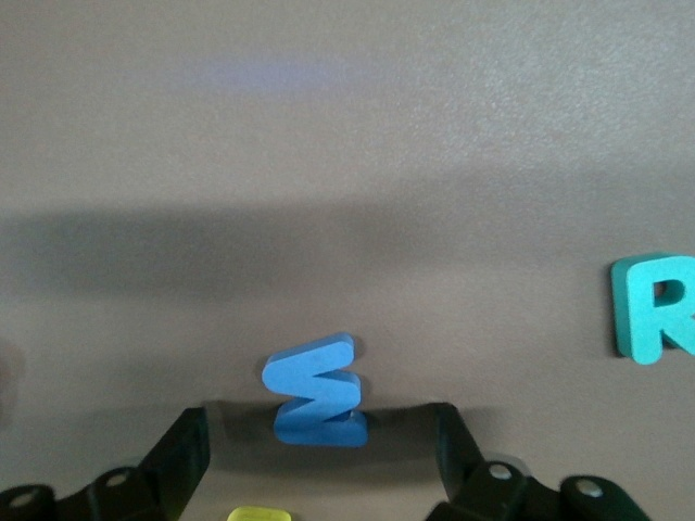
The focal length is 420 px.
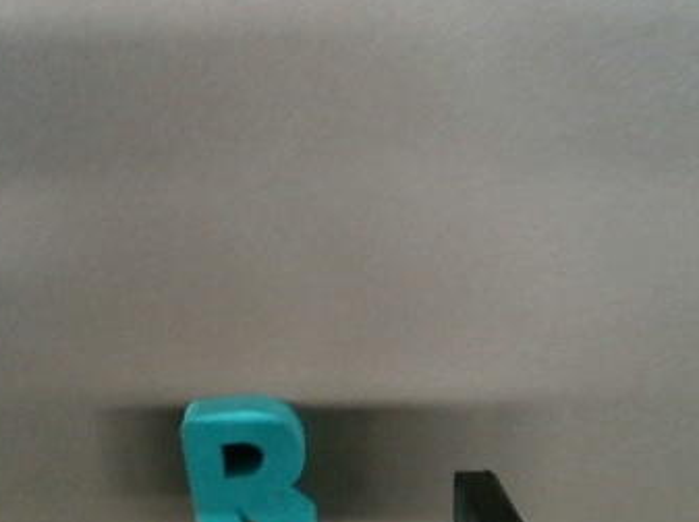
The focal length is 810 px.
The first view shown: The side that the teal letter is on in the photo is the right.
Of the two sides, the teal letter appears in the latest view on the left.
